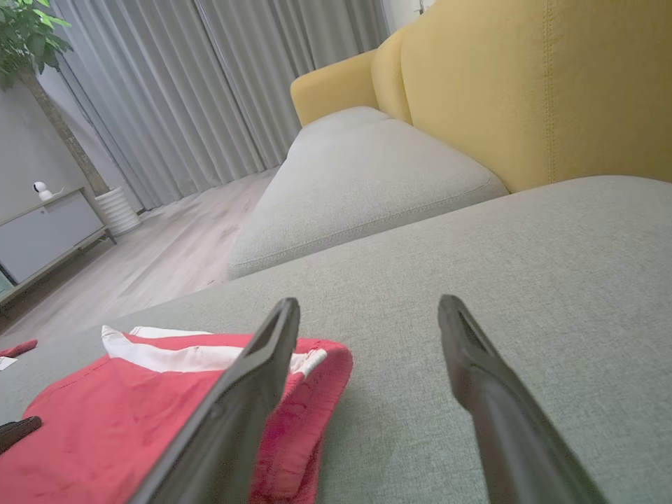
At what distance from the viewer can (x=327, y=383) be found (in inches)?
7.53

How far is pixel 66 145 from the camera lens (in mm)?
3049

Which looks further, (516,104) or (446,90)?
(446,90)

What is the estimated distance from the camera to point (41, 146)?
9.640 feet

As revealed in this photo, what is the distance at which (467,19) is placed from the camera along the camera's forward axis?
0.65m

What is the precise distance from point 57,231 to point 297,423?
2939mm

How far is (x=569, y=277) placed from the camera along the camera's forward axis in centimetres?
24.6

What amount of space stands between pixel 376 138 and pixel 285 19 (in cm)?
283.4

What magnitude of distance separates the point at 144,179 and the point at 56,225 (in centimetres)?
154.0

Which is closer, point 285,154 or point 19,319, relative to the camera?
point 19,319

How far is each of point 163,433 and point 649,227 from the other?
41.1 cm

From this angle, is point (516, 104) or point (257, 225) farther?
point (257, 225)

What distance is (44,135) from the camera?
9.845ft

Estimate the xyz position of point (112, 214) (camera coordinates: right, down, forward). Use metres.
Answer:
(-1.891, -0.312, 3.080)

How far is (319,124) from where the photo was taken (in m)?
2.21

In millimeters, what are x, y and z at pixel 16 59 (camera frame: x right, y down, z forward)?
(-2339, -1413, 2683)

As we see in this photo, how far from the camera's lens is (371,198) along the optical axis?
2.116ft

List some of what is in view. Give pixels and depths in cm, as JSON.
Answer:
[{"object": "garment", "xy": [110, 413], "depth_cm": 26.0}]
